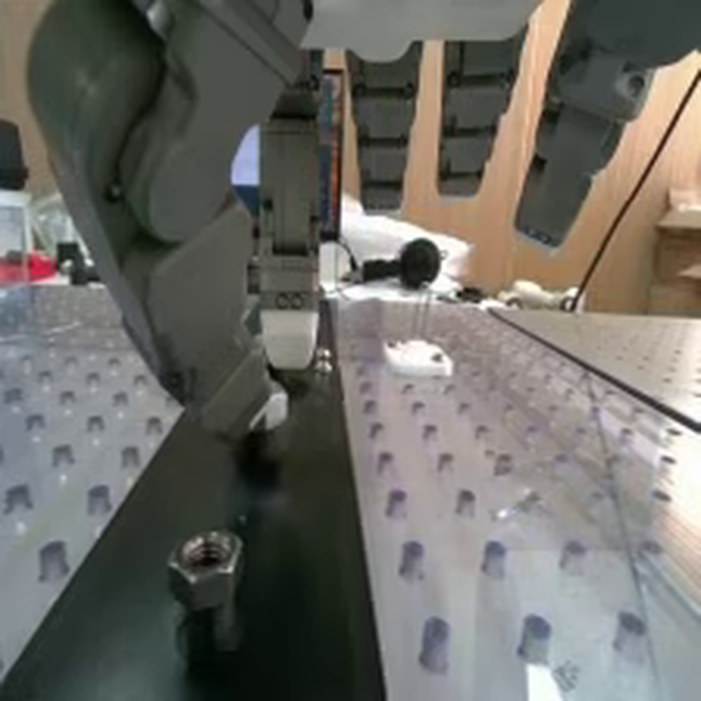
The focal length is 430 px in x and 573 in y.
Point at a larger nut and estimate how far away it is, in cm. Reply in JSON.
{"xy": [201, 574], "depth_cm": 7.9}
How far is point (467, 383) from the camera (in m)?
0.258
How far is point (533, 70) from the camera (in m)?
2.551
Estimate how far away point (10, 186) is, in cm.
118.5
